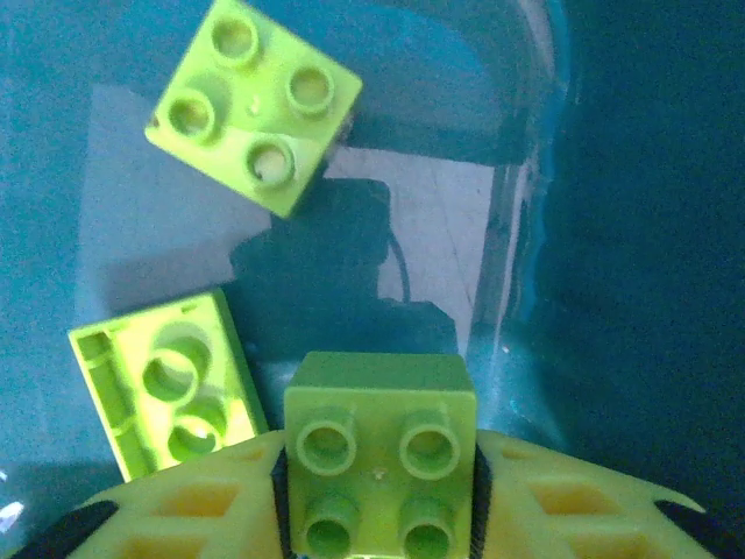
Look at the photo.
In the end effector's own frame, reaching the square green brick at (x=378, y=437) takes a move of 0.1 centimetres left, 1.5 centimetres up and 1.0 centimetres back.
